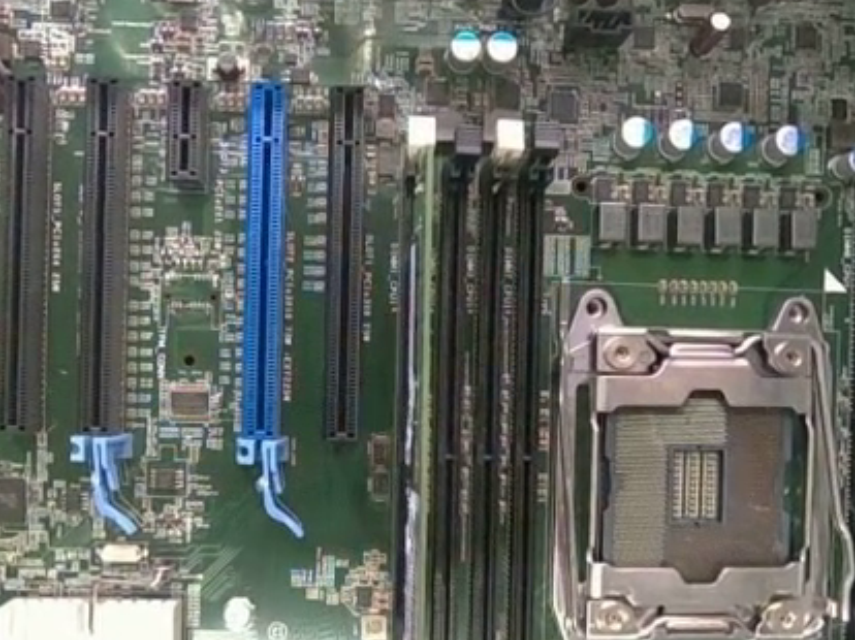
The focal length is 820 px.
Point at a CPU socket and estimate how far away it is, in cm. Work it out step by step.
Position in the image: (699, 502)
Endpoints: (554, 483), (839, 483)
Span in the image = 839 - 554 = 285 px
Physical span ~ 7.7 cm
Depth = focal length * physical span / span in the image = 820 * 7.7 / 285 = 22.2 cm
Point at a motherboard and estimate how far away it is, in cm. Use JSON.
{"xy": [496, 314], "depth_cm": 21.7}
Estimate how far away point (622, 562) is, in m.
0.22
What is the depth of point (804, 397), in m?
0.22
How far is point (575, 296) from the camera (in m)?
0.22
